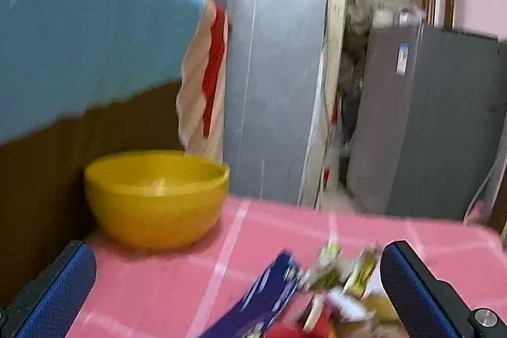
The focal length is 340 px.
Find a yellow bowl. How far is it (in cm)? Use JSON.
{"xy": [148, 199], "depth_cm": 24.9}
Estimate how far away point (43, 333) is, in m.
0.07
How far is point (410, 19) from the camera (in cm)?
174.1
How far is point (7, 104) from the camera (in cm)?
12.9
